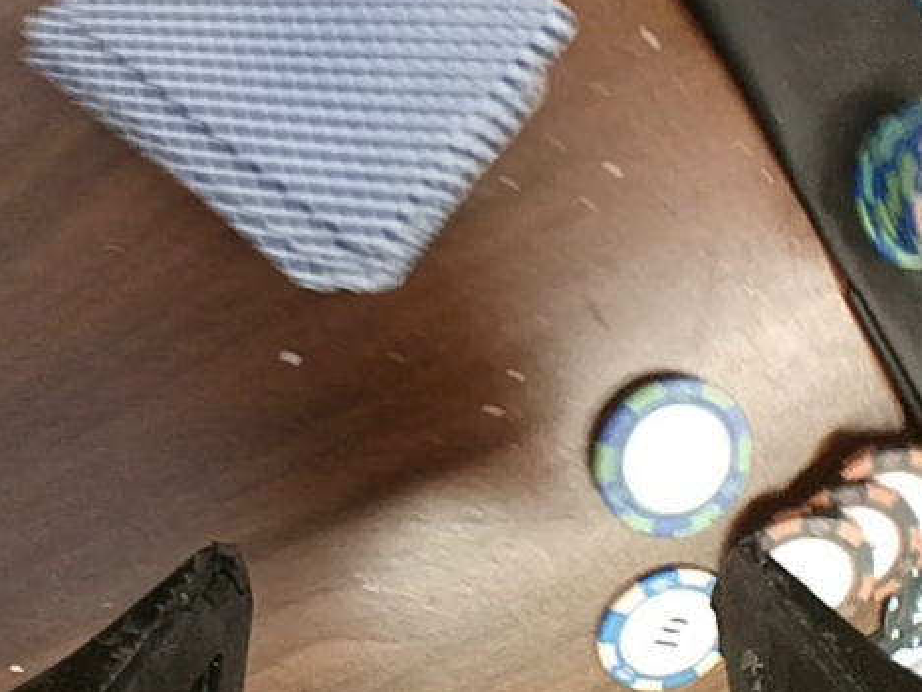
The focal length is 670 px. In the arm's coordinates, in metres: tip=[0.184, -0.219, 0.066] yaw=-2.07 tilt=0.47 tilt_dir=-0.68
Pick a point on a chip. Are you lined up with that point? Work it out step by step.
Chip: at (671, 464)
Where the gripper would land: (463, 475)
Gap right in the image: about 0.050 m
Gap up in the image: about 0.002 m
Image right, in the arm's axes = (cos(yaw), sin(yaw)) = (cos(-2.07), sin(-2.07)) = (-0.479, -0.878)
Image up, in the arm's axes = (-sin(yaw), cos(yaw)) = (0.878, -0.479)
Move = gap right * image right + gap up * image up = 0.050 * (-0.479, -0.878) + 0.002 * (0.878, -0.479) = (-0.022, -0.045) m
New position = tip + move = (0.184, -0.219) + (-0.022, -0.045) = (0.162, -0.264) m
Length of the move = sqrt((-0.022)^2 + (-0.045)^2) = 0.050 m
Lined up (within 0.02 m)? 0.050 >= 0.02, so no
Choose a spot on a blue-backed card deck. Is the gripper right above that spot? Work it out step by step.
Blue-backed card deck: at (288, 30)
Where the gripper would land: (463, 475)
Gap right in the image: about -0.034 m
Gap up in the image: about 0.094 m
Image right, in the arm's axes = (cos(yaw), sin(yaw)) = (cos(-2.07), sin(-2.07)) = (-0.479, -0.878)
Image up, in the arm's axes = (-sin(yaw), cos(yaw)) = (0.878, -0.479)
Move = gap right * image right + gap up * image up = -0.034 * (-0.479, -0.878) + 0.094 * (0.878, -0.479) = (0.099, -0.015) m
New position = tip + move = (0.184, -0.219) + (0.099, -0.015) = (0.283, -0.234) m
Length of the move = sqrt(0.099^2 + (-0.015)^2) = 0.100 m
Lined up (within 0.02 m)? 0.100 >= 0.02, so no
